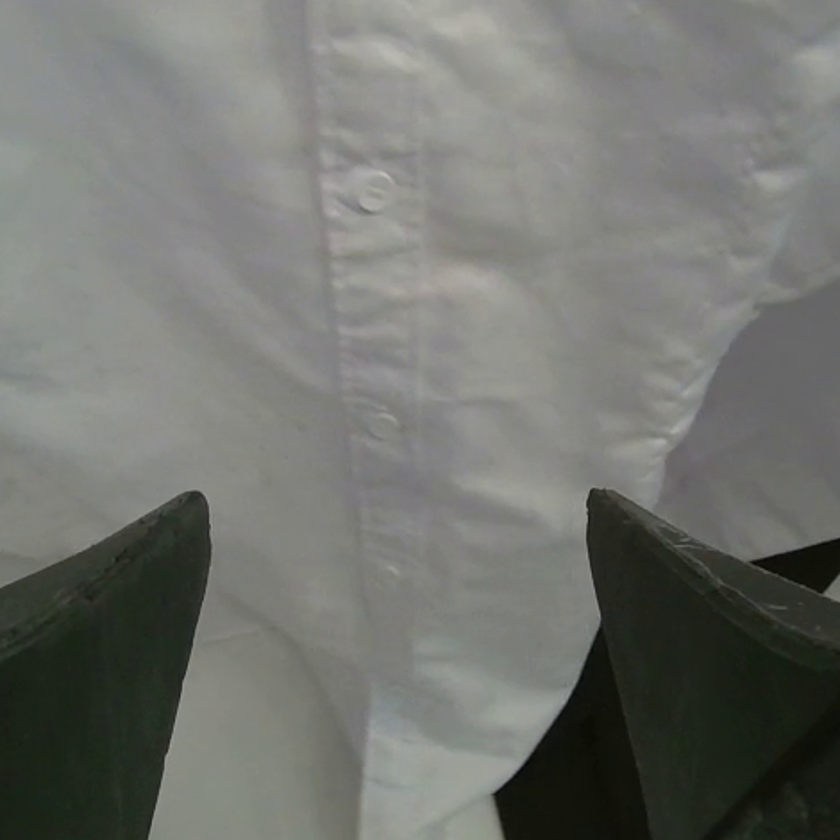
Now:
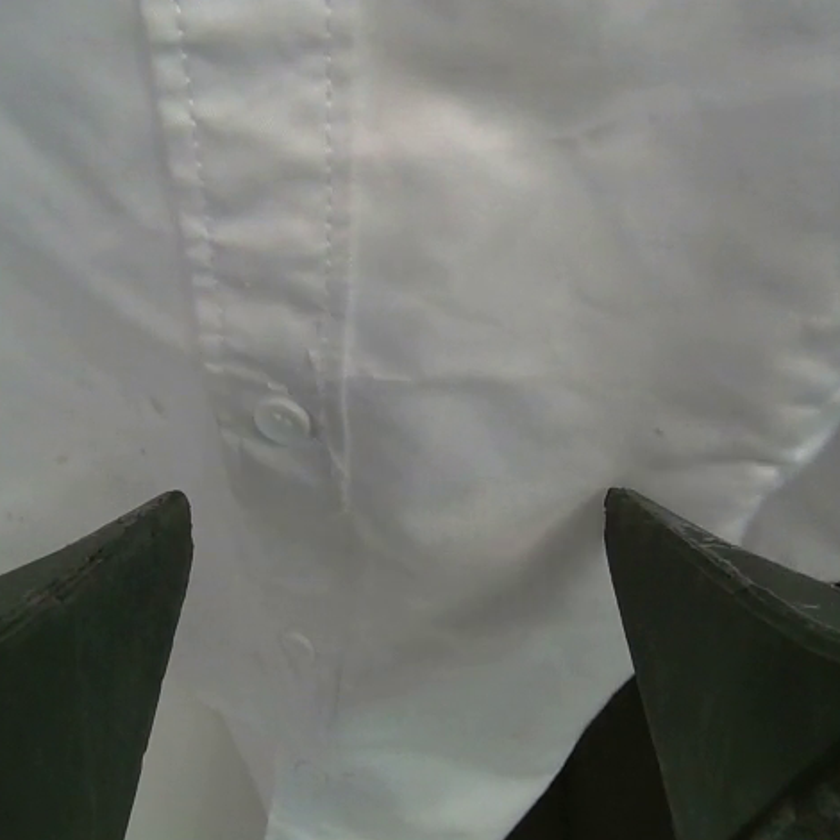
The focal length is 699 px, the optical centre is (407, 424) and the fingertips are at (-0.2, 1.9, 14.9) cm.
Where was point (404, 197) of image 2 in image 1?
[445, 312]
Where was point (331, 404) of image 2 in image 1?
[411, 415]
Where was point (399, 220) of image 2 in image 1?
[443, 323]
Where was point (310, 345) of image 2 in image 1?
[399, 385]
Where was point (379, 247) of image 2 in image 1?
[433, 336]
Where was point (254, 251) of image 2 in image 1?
[371, 340]
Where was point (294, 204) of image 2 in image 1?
[392, 318]
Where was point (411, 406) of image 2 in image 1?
[455, 414]
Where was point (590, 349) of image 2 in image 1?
[551, 381]
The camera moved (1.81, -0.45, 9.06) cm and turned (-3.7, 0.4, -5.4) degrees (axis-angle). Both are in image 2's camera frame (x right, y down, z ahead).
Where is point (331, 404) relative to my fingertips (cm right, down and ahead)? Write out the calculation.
Match in image 1: (411, 415)
Lens distortion: small
With the camera's turn undone = (411, 415) rotated by (3.7, -0.4, 5.4) degrees = (409, 370)
Disparity in x = 409 - 331 = 78 px
Pixels from centre = 409 - 407 = 2 px
Depth = (focal length * move right - pixels from centre * move ahead) / disparity = (699 * 1.81 - 2 * 9.06) / 78 = (1265.19 - 18.12) / 78 = 1247.07 / 78 = 16.0 cm
Right of the camera = (x - centre x) * depth / focal length = (331 - 407) * 16.0 / 699 = -1.7 cm
Down from the camera = (y - centre y) * depth / focal length = (404 - 424) * 16.0 / 699 = -0.5 cm
From the fingertips = (right, down, depth) - fingertips = (-1.7, -0.5, 16.0) - (-0.2, 1.9, 14.9) = (-1.5, -2.4, 1.1) cm
Between the fingers? no
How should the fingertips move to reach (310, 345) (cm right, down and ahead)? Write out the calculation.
Match in image 1: (399, 385)
Lens distortion: small
With the camera's turn undone = (399, 385) rotated by (3.7, -0.4, 5.4) degrees = (400, 339)
Disparity in x = 400 - 310 = 90 px
Pixels from centre = 400 - 407 = -7 px
Depth = (focal length * move right - pixels from centre * move ahead) / disparity = (699 * 1.81 - (-7) * 9.06) / 90 = (1265.19 - (-63.42)) / 90 = 1328.61 / 90 = 14.8 cm
Right of the camera = (x - centre x) * depth / focal length = (310 - 407) * 14.8 / 699 = -2.1 cm
Down from the camera = (y - centre y) * depth / focal length = (345 - 424) * 14.8 / 699 = -1.7 cm
From the fingertips = (right, down, depth) - fingertips = (-2.1, -1.7, 14.8) - (-0.2, 1.9, 14.9) = (-1.9, -3.6, -0.1) cm
Between the fingers? no
